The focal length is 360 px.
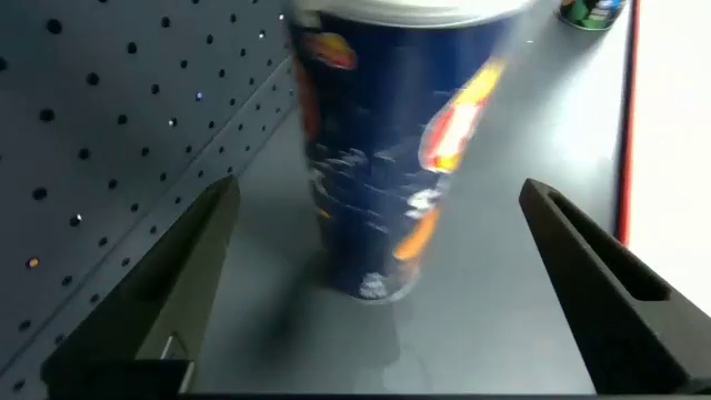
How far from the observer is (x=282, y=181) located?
1.003 ft

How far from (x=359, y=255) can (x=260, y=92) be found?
0.611ft

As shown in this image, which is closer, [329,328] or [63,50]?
[63,50]

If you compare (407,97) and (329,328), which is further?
(329,328)

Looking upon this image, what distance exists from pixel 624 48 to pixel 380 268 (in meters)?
0.405

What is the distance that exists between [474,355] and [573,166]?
0.608 feet

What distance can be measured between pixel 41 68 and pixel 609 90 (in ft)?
1.437

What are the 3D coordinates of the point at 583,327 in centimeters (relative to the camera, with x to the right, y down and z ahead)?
(5.9, 3.1, 9.3)

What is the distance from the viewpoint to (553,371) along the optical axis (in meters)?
0.221

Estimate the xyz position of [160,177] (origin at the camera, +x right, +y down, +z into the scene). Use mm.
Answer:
(-126, -19, 236)

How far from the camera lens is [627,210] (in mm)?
283

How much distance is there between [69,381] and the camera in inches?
2.40

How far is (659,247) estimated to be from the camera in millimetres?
270

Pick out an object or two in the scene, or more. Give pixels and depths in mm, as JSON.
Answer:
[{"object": "blue chip can", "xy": [401, 145], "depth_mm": 114}]

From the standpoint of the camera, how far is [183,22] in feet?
0.689

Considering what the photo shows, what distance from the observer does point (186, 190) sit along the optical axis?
0.257 meters

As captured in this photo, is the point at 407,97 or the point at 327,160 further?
the point at 327,160

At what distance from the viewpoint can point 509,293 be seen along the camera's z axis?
0.248 metres
